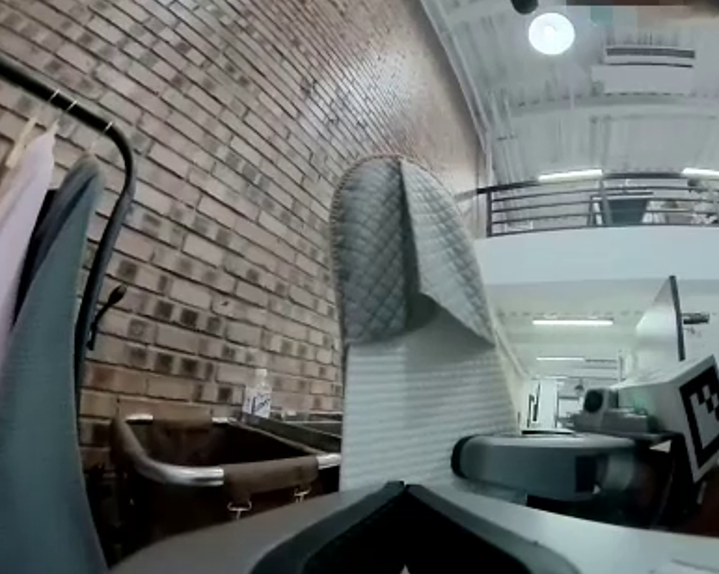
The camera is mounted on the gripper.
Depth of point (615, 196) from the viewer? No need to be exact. It's 262 centimetres away.
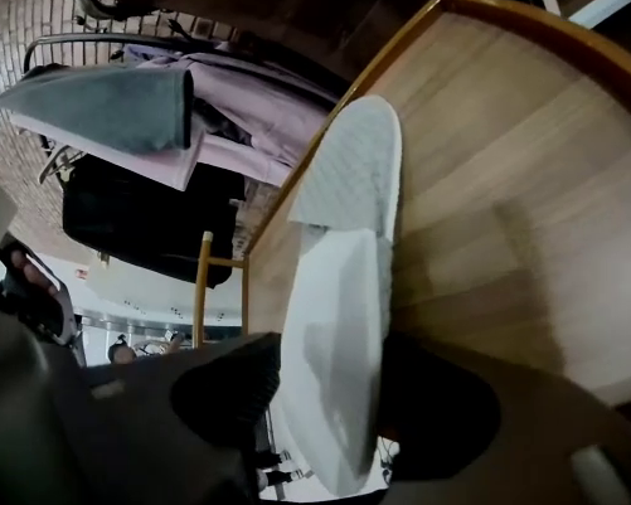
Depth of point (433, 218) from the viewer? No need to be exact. It's 9 centimetres away.
